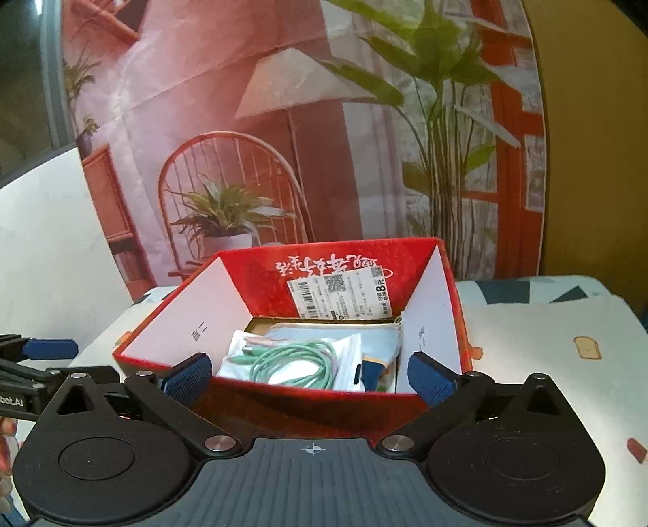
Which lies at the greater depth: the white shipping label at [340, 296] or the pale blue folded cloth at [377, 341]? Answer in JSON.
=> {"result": "white shipping label"}
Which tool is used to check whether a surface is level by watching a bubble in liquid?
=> A spirit level
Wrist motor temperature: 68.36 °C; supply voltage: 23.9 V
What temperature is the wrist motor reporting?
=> The wrist motor is reporting 68.36 °C.
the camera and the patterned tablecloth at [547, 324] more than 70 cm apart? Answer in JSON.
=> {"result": false}
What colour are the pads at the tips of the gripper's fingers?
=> Dark blue
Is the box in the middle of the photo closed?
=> No, it's open
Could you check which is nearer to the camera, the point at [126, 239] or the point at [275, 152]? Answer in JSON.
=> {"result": "point at [275, 152]"}
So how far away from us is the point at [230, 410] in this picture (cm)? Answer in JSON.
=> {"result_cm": 21.8}
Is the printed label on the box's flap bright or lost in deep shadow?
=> It is bright and clearly visible.
